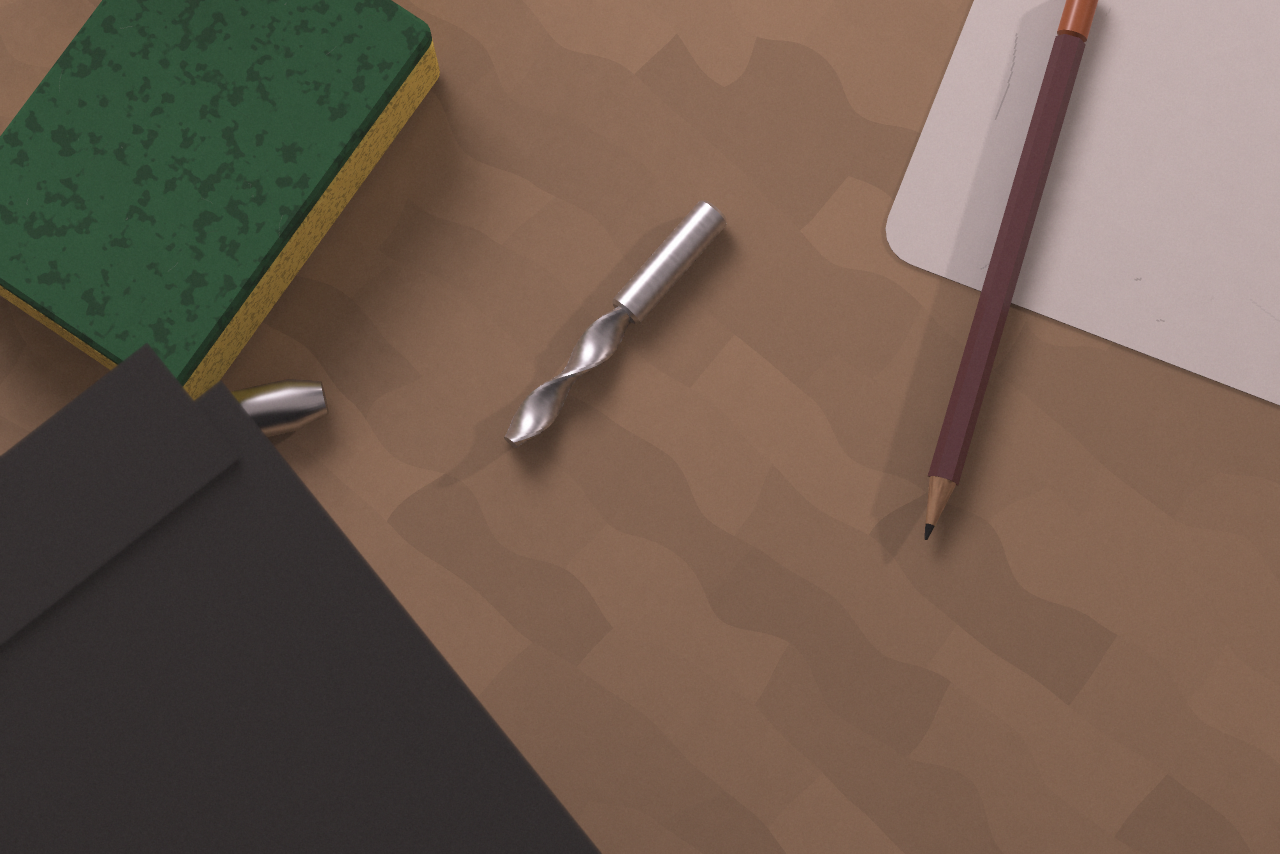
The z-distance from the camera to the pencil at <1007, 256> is 669 mm.
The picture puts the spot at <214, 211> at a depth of 649 mm.
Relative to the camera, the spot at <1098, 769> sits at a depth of 653 mm.
